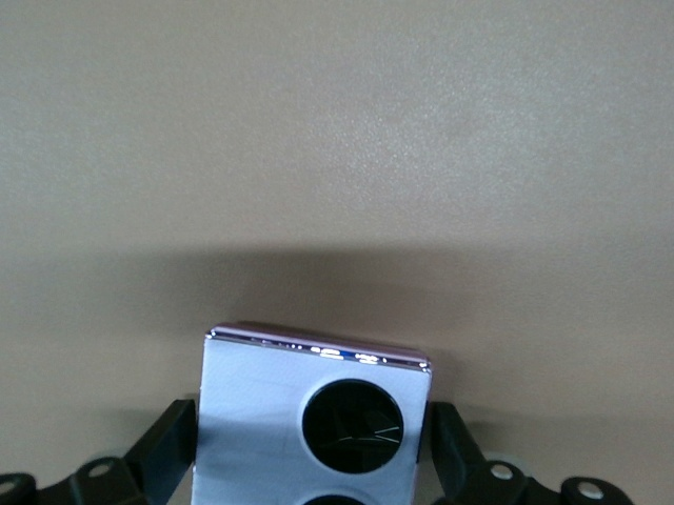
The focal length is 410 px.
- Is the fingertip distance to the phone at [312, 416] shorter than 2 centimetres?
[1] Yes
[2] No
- 2
